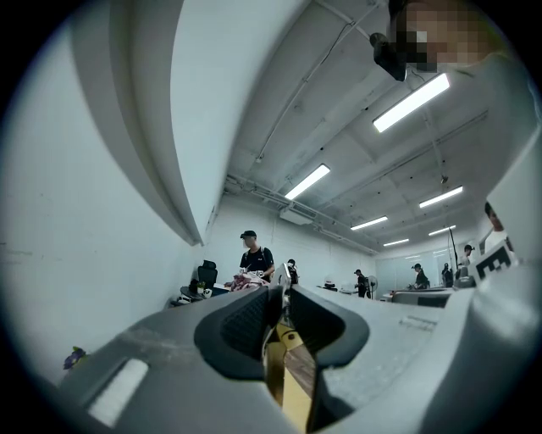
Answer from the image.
Q: Depth-wise, which is further back, the surface at [232, 153] or the surface at [233, 226]?
A: The surface at [233, 226].
Q: Depth-wise, which is further back, the surface at [341, 265] or the surface at [256, 204]?
A: The surface at [341, 265].
Q: I'm wondering how far the surface at [354, 181] is from the surface at [292, 196].
A: 4.6 ft.
Q: At what distance from the camera does the surface at [354, 181] appear?
A: 7.9 ft.
